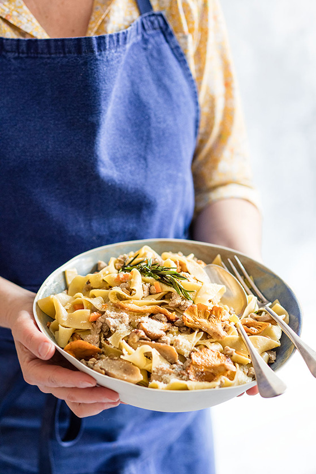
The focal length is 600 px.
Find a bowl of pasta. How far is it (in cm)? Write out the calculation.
Pixel: (163, 322)
Edges: (34, 302), (291, 345)
Apparent span = √((291 − 34)² + (345 − 302)²) = 261 px
Real span ≈ 25.9 cm
Distance from the camera = focal length × real span / apparent span = 600 × 25.9 / 261 = 59.5 cm
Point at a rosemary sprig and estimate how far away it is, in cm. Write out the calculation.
Pixel: (159, 274)
Edges: (126, 261), (191, 291)
Apparent span = √((191 − 126)² + (291 − 261)²) = 72 px
Real span ≈ 7.7 cm
Distance from the camera = focal length × real span / apparent span = 600 × 7.7 / 72 = 64.2 cm
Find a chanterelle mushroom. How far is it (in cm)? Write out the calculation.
Pixel: (210, 365)
Edges: (189, 365), (234, 366)
Apparent span = √((234 − 189)² + (366 − 365)²) = 45 px
Real span ≈ 4.1 cm
Distance from the camera = focal length × real span / apparent span = 600 × 4.1 / 45 = 54.7 cm
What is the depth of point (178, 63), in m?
0.791
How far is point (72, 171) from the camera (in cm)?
71.3
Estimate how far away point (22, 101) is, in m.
0.685
